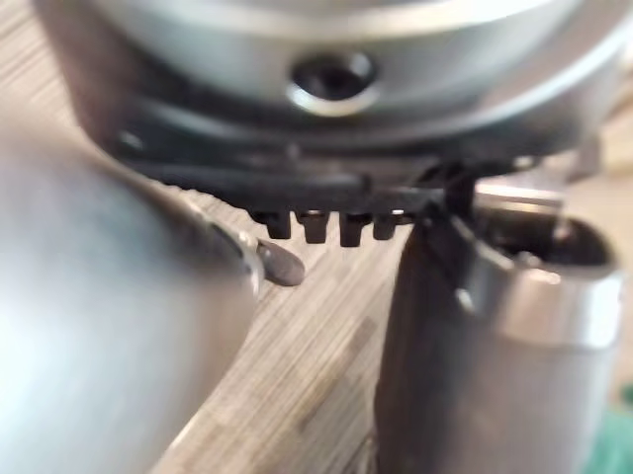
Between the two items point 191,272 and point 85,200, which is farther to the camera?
point 191,272

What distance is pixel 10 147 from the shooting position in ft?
0.213

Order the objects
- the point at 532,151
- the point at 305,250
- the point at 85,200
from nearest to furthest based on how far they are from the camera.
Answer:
1. the point at 532,151
2. the point at 85,200
3. the point at 305,250

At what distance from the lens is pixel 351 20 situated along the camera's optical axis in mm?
36

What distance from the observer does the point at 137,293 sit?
0.076 m

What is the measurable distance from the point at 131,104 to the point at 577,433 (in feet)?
0.291

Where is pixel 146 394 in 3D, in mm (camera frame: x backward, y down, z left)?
(-82, 39, 51)

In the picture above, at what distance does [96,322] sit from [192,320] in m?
0.036

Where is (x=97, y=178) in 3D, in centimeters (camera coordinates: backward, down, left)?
(-7.7, -2.0, 6.1)

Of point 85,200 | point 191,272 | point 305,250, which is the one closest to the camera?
point 85,200

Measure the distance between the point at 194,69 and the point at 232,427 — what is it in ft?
2.040

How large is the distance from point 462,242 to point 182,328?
0.282 feet

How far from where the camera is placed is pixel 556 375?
0.146 ft

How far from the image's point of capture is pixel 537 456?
4.6 cm

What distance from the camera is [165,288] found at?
0.085 meters

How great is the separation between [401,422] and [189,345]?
7.1 cm

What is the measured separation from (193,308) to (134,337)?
25mm

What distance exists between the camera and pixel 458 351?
0.051 m

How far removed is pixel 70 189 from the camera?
2.70 inches

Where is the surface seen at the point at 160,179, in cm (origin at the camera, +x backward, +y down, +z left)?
(-6.5, -1.6, 3.7)

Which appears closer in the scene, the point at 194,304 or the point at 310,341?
the point at 194,304

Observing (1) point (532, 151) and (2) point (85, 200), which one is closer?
(1) point (532, 151)

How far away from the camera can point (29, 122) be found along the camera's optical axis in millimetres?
74
